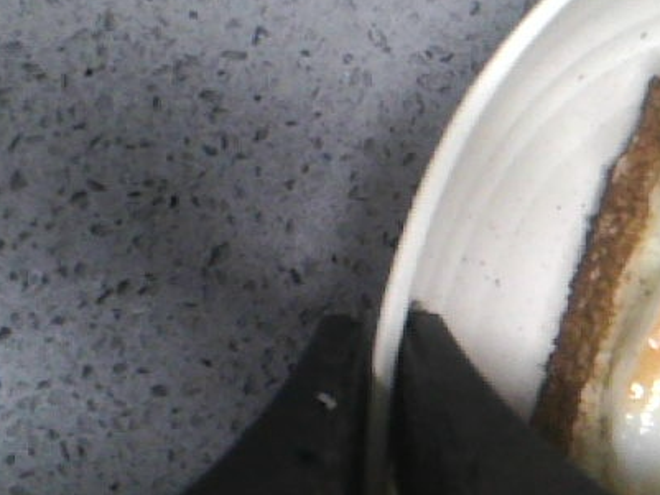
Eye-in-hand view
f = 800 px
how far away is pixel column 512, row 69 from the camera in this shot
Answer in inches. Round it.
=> Around 5 inches.
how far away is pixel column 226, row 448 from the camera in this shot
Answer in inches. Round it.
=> Around 5 inches.
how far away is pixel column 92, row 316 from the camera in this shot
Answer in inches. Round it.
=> Around 5 inches.
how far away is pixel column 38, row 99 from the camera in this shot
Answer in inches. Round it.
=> Around 5 inches.
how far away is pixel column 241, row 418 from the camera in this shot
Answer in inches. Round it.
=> Around 5 inches.
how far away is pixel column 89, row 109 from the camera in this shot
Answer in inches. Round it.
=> Around 5 inches.
